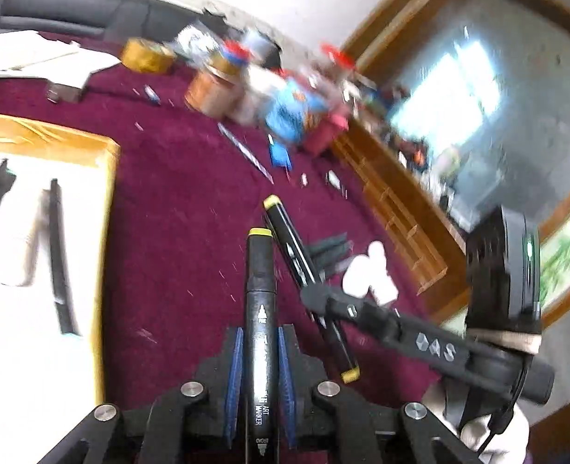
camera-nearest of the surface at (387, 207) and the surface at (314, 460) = The surface at (314, 460).
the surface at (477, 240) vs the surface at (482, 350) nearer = The surface at (482, 350).
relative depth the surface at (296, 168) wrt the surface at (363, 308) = 34.7 cm.
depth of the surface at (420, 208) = 101.7 cm.
